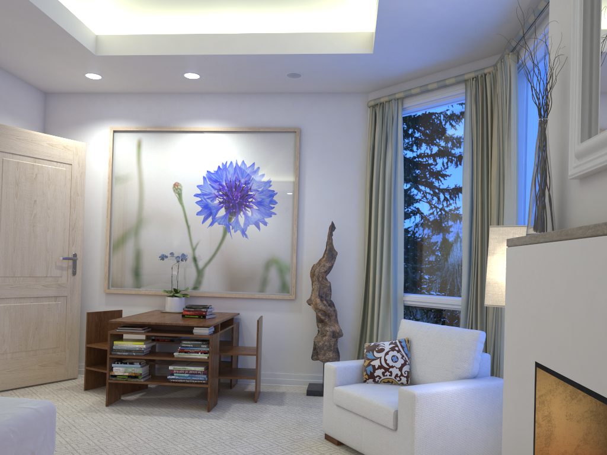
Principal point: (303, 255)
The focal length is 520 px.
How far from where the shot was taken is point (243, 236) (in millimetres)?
4510

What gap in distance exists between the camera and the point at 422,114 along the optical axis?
13.5ft

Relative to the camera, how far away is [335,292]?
4442 millimetres

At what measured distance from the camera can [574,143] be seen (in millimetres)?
1402

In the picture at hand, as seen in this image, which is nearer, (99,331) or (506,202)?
(506,202)

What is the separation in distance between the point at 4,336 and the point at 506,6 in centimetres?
408

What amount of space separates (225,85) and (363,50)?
4.25 ft

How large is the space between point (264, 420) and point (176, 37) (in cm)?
273

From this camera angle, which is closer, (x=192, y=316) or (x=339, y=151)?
(x=192, y=316)

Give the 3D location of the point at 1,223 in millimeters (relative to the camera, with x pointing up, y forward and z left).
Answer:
(241, 3949, 2272)

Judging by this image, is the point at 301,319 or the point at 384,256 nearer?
the point at 384,256

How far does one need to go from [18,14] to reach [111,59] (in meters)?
0.75

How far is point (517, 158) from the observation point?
125 inches

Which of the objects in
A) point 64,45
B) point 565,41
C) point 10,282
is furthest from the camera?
point 10,282

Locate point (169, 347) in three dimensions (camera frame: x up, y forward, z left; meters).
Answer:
(-0.80, 4.56, 1.16)

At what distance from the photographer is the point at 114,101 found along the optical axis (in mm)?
4650

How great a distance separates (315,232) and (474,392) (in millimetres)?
2181

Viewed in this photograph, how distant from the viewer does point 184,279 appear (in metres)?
4.55

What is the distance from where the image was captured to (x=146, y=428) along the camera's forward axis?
3.21 m

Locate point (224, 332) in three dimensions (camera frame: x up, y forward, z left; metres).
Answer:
(-0.66, 4.52, 0.68)

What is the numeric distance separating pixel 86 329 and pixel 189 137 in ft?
5.94

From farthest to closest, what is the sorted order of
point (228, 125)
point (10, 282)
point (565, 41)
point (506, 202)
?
point (228, 125), point (10, 282), point (506, 202), point (565, 41)

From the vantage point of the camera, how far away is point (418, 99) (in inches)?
159
